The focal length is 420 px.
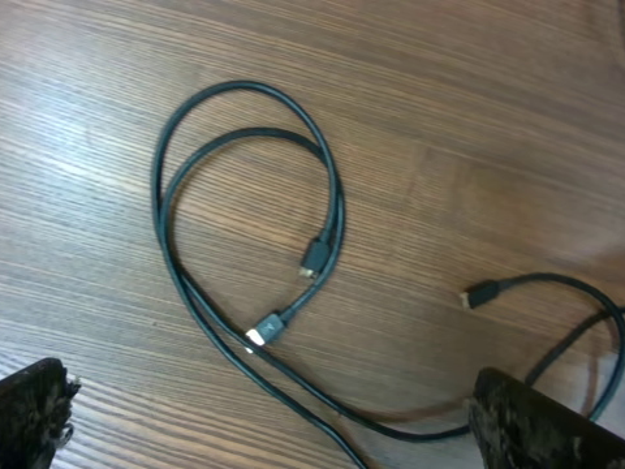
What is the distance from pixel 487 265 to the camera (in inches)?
12.30

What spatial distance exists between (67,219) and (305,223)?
0.518ft

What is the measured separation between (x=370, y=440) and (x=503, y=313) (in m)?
0.131

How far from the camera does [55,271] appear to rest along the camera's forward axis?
0.262 m

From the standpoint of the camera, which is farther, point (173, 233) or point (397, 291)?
point (397, 291)

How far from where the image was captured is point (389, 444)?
0.987 ft

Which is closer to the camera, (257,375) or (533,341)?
(257,375)

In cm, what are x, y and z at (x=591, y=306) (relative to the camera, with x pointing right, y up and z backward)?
(20.4, -5.3, -32.7)

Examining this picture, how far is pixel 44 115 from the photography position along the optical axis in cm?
26.0

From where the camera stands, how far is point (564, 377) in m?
0.323

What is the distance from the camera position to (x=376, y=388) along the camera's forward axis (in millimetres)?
299

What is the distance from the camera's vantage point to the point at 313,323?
291 mm

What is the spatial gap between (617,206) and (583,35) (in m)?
0.128

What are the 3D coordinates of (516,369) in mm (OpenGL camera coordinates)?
(146, -97, -317)

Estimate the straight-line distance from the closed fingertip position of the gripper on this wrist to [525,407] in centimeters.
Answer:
5.0

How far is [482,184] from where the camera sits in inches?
12.26

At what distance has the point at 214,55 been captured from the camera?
0.279 meters

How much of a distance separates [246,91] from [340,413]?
22.9cm

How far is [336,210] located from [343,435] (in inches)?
6.16

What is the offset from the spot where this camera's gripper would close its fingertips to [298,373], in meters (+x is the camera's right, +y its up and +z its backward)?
(-0.001, -0.061, -0.195)

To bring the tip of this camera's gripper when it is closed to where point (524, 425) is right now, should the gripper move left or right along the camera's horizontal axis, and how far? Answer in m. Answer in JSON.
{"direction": "right", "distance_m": 0.048}

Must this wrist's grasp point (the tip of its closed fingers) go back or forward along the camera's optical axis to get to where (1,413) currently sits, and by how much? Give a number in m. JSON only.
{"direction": "back", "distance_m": 0.027}

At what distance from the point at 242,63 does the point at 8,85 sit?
154 mm

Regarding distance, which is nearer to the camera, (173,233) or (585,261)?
(173,233)

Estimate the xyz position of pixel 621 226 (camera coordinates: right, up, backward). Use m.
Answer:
(0.227, 0.006, -0.330)
